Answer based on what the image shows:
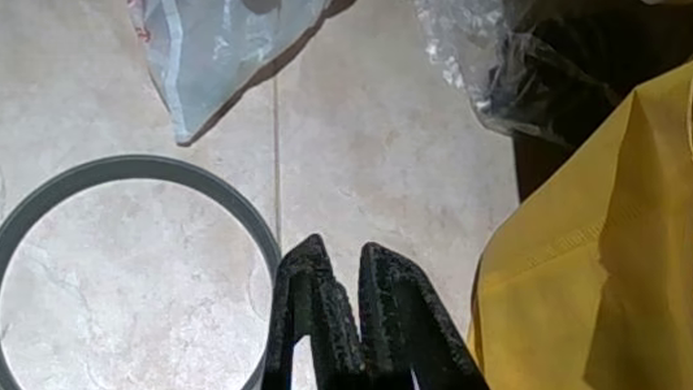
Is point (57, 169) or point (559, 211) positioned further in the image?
point (57, 169)

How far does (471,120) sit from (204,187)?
252 mm

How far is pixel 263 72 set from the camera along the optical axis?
0.781 meters

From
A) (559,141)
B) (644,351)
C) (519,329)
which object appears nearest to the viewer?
(644,351)

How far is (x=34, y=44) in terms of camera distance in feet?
2.493

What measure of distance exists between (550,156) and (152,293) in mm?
381

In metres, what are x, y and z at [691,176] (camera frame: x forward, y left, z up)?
(0.425, -0.168, 0.008)

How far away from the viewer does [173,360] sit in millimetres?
674

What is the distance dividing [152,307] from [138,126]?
0.542ft

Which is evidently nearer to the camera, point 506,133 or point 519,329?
point 519,329

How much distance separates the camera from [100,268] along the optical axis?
2.278 ft

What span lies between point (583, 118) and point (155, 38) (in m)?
0.381

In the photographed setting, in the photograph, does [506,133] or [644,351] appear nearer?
[644,351]

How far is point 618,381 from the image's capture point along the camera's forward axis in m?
0.589

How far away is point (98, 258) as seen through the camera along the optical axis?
697mm

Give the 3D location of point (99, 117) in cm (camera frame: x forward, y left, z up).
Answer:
(74.3, 22.0, 6.8)

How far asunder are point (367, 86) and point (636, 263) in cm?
34.3

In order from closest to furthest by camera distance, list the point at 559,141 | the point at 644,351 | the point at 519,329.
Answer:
the point at 644,351
the point at 519,329
the point at 559,141

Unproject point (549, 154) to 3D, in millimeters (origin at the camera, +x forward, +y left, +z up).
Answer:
(792, -184, 36)

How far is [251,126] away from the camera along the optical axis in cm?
75.9

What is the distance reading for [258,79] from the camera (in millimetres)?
778

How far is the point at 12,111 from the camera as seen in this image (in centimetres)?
73.5

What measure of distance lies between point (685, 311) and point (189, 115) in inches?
17.89
